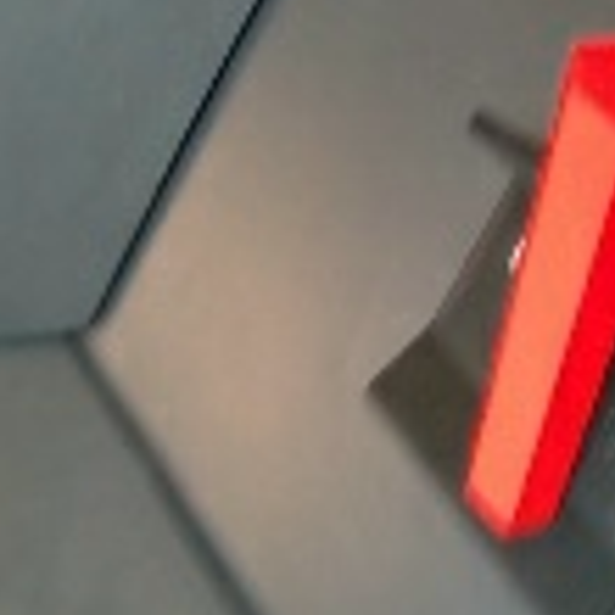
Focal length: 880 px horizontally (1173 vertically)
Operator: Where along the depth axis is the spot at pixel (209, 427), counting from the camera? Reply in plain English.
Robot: The depth is 466 mm.
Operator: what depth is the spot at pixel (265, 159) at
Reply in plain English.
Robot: Roughly 448 mm.
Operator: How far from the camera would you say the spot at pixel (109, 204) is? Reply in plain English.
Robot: That's 479 mm.
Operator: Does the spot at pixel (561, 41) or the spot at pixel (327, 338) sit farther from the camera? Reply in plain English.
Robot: It's the spot at pixel (327, 338).
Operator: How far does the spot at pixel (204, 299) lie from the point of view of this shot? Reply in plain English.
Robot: The camera is 468 mm from the spot at pixel (204, 299).
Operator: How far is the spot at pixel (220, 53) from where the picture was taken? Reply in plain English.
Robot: Estimated at 452 mm.
